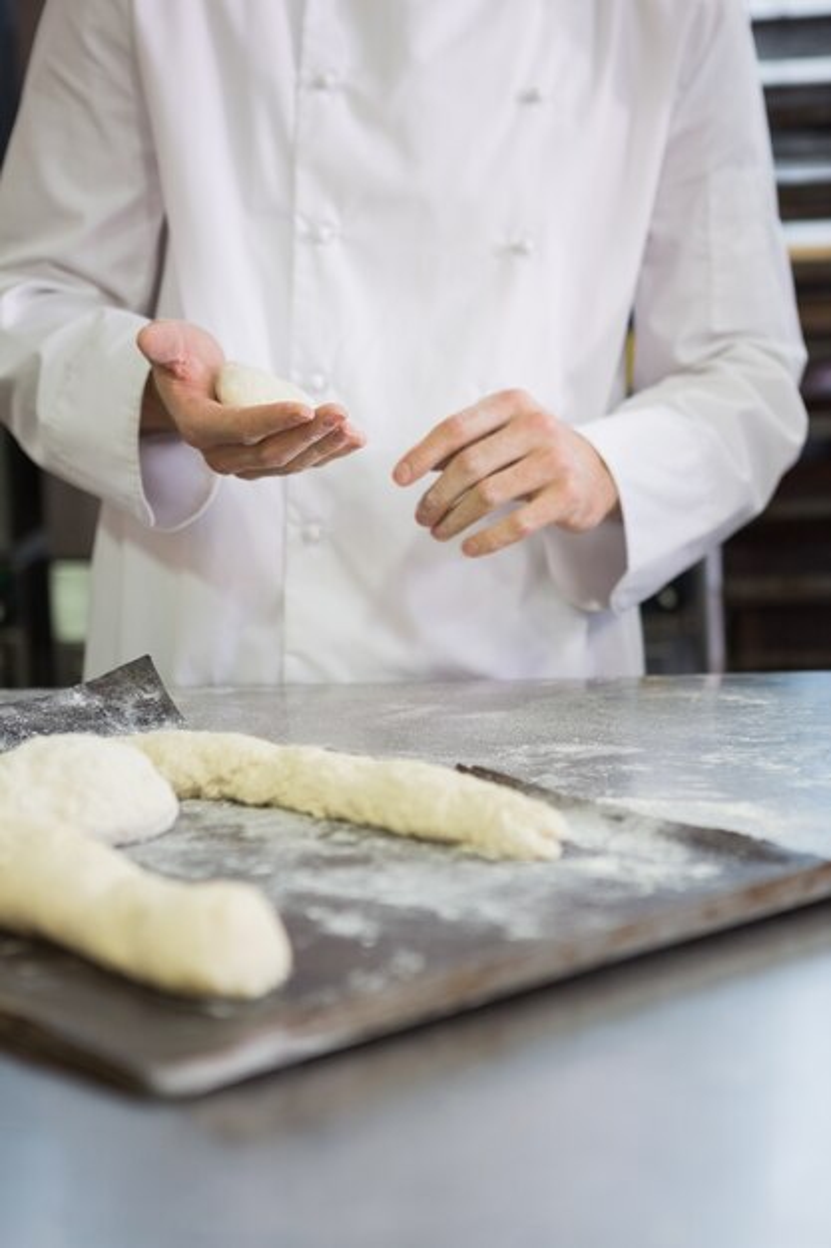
1. camera to the dough ball located at (256, 387) distance pls
[centimetres] Roughly is fine.
196
2. Is it the case that the raw dough located at (357, 790) lies farther from the camera than the surface at (576, 186)?
No.
3. Depth to the surface at (816, 892), please. [centimetres] Roughly is fine.
138
4. please estimate depth for the surface at (6, 900)
[centimetres] Roughly is fine.
134
